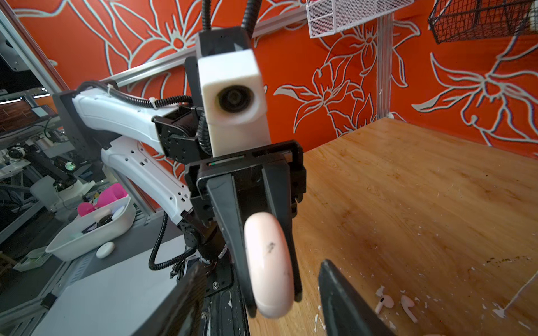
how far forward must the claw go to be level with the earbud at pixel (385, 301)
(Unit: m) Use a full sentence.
In the pointing direction, the distance still to close between the jaws and the earbud at pixel (385, 301) is 0.117 m.
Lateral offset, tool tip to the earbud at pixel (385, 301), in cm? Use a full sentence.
The lateral move that lines the hand up with the earbud at pixel (385, 301) is 19.5 cm right.
